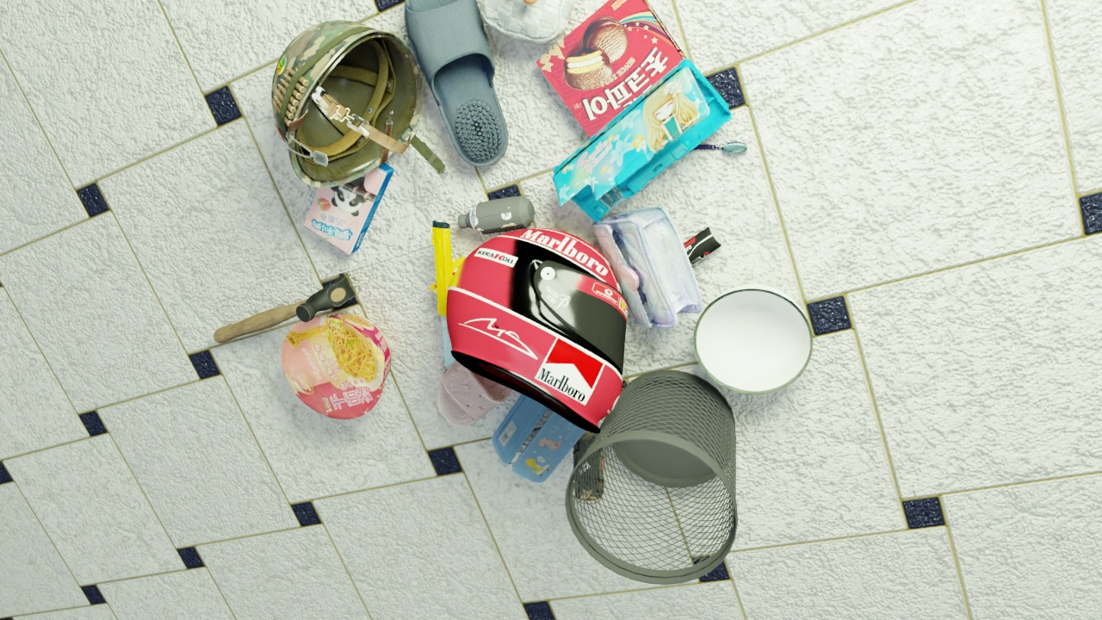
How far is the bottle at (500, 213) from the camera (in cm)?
112.5
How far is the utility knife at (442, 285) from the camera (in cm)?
116.3
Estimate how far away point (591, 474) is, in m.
1.21
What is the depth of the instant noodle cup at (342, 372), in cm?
127.4
